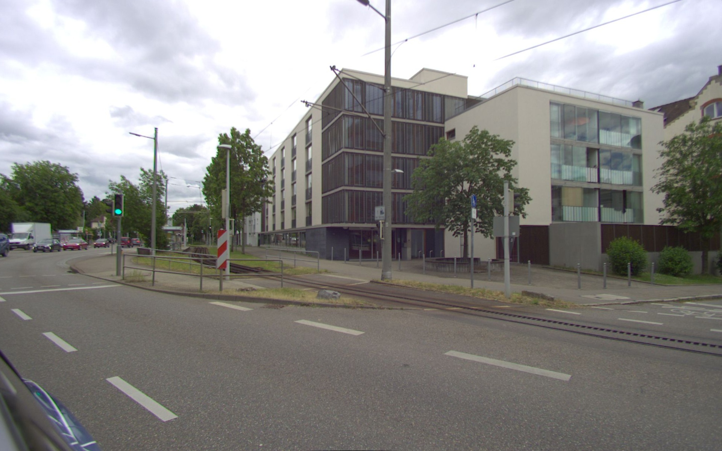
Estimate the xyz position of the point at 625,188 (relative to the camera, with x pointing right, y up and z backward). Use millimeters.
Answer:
(19497, 2548, -27089)

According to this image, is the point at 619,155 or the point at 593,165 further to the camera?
the point at 619,155

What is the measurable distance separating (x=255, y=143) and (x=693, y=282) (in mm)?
30103

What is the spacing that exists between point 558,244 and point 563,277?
4.86 m

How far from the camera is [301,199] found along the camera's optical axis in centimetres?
3889

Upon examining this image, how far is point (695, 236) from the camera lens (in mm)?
21848

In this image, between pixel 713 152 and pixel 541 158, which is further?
pixel 541 158

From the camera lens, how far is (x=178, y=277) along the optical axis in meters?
13.9

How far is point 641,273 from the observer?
17.3 meters

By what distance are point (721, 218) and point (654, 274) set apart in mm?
7286

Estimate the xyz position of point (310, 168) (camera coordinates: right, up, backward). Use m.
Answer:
(-4.37, 5.25, -36.10)

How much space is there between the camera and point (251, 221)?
70963 mm

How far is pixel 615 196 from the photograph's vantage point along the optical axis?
3205 cm

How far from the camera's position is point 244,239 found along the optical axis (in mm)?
73612

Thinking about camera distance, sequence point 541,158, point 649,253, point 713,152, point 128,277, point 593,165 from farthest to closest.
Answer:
point 593,165, point 541,158, point 713,152, point 649,253, point 128,277

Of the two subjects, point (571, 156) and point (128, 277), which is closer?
point (128, 277)

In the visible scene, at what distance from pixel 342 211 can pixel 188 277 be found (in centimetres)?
1532

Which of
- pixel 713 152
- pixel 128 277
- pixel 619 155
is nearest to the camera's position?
pixel 128 277

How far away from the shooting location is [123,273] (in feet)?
47.5

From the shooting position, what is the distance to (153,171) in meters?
28.5

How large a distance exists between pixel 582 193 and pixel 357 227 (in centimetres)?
1554

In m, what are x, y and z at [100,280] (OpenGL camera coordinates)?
(-8.16, -1.77, -12.01)

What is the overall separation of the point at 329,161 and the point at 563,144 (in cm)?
1673
